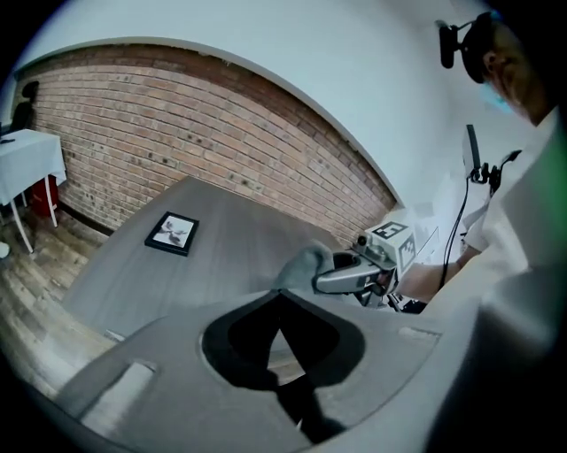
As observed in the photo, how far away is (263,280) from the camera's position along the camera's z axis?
1.236 feet

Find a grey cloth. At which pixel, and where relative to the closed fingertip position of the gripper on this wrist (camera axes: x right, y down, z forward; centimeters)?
(303,264), offset (2.3, 0.6, 7.8)

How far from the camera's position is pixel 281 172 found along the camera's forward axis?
0.857 metres

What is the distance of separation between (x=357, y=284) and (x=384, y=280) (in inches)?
2.12

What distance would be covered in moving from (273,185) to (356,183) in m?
0.724

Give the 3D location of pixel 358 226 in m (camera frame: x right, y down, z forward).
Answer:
(0.819, 0.029, 1.329)

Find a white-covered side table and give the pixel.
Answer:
(27, 165)

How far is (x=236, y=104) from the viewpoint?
579 millimetres

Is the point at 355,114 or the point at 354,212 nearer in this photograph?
the point at 355,114

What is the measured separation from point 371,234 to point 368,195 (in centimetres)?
116.6

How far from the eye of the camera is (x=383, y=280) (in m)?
0.180

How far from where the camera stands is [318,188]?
0.984m

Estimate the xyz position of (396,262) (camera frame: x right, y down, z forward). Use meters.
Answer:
(0.177, 0.059, 0.166)

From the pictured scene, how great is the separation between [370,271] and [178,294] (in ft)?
1.174

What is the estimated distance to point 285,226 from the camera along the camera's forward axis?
0.804 m

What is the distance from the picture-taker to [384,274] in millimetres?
177

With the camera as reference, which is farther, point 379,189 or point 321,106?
point 379,189

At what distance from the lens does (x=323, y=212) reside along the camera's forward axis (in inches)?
43.84

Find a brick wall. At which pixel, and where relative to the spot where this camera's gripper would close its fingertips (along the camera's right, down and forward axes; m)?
[221,142], offset (-0.363, -0.528, 0.559)

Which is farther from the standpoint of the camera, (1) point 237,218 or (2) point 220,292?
(1) point 237,218
